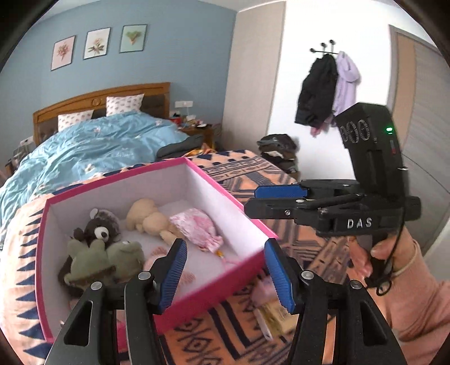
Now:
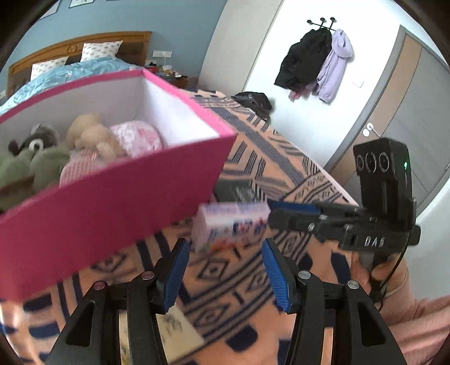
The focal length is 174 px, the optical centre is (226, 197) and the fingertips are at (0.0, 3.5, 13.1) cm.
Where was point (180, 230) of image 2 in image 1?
[241, 297]
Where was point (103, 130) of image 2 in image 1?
[164, 220]
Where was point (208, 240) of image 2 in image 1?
[265, 302]
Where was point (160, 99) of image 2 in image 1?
[206, 189]
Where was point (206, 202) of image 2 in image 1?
[257, 275]
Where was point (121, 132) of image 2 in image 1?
[181, 223]
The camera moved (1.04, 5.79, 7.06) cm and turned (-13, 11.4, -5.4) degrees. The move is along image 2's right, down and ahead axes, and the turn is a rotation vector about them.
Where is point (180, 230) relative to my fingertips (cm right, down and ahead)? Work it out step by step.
Match in image 1: (241, 297)
Lens distortion: too large to triangulate
Estimated depth ≈ 18.3 cm
Right of the camera = (x - centre x) × depth / focal length = (180 - 226) × 18.3 / 174 = -4.8 cm
Down from the camera = (y - centre y) × depth / focal length = (230 - 197) × 18.3 / 174 = 3.5 cm
Offset = (right, down, depth) - fingertips = (-4.8, 3.5, 18.3) - (0.0, 3.5, 13.1) = (-4.8, 0.0, 5.2) cm
Is that point where the fingertips would close? no
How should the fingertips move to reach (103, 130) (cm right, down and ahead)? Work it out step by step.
Match in image 1: (164, 220)
Lens distortion: too large to triangulate
Estimated depth ≈ 18.7 cm
Right of the camera ≈ -17.3 cm
Down from the camera ≈ -9.5 cm
Offset = (right, down, depth) - fingertips = (-17.3, -9.5, 18.7) - (0.0, 3.5, 13.1) = (-17.3, -13.0, 5.6) cm
Is that point where the fingertips would close? no
